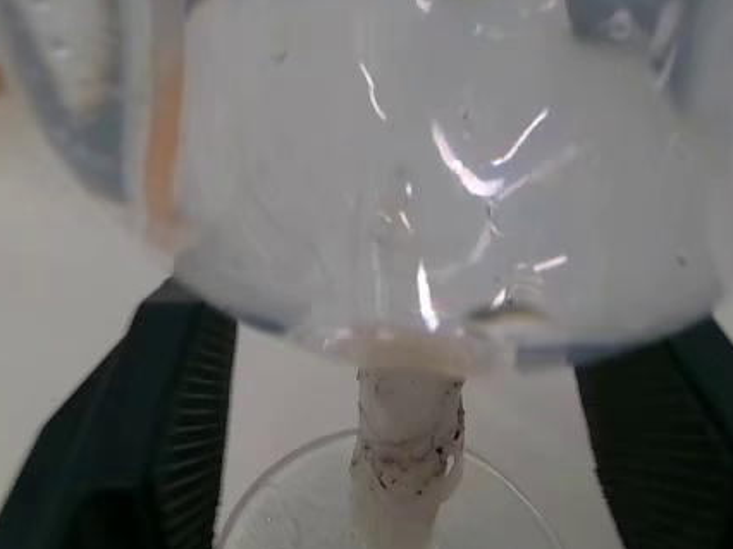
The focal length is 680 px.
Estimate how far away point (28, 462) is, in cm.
6.4
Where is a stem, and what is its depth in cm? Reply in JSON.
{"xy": [405, 465], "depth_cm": 9.2}
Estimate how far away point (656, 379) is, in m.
0.070
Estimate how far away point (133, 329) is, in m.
0.073
